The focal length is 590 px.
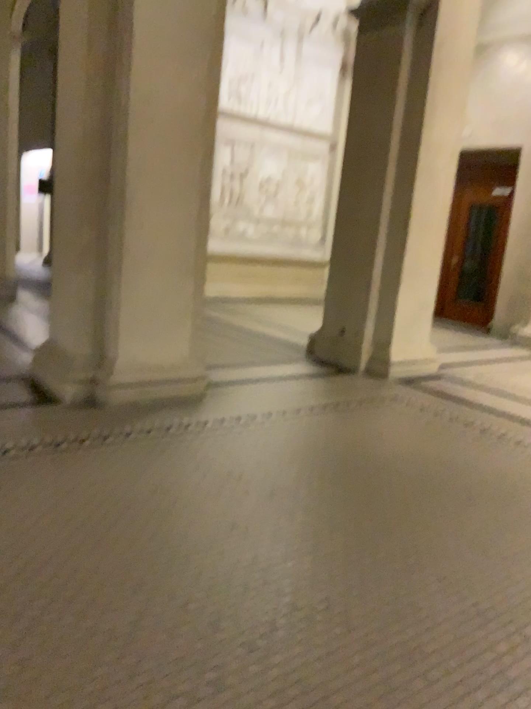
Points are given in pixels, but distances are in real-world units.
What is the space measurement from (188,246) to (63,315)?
0.91m

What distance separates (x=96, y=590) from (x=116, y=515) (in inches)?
20.0

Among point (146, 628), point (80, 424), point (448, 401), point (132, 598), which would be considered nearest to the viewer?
point (146, 628)

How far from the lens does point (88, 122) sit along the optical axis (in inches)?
141

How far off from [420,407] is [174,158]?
98.2 inches

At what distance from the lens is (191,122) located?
3791 mm

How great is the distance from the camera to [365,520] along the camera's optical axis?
8.36 feet

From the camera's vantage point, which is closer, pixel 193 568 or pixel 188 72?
pixel 193 568

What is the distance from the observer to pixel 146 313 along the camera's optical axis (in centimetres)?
381

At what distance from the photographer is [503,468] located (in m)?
3.34

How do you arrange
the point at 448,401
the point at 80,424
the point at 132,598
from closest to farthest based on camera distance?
the point at 132,598 < the point at 80,424 < the point at 448,401

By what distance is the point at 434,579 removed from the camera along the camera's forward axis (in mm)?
2141

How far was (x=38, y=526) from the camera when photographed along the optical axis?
2234mm

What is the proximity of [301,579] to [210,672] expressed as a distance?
0.55 metres

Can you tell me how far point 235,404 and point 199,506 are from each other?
5.19 ft

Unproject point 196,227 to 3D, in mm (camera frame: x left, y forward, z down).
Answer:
(451, 3938, -791)

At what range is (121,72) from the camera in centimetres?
347

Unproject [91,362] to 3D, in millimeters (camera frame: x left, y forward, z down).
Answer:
(1098, 3768, 102)

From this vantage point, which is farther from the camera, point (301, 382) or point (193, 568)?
point (301, 382)

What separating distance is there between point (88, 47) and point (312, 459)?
8.99 ft

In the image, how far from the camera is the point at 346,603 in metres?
1.94

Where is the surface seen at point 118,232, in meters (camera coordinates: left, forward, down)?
(0.88, 3.59, -0.69)
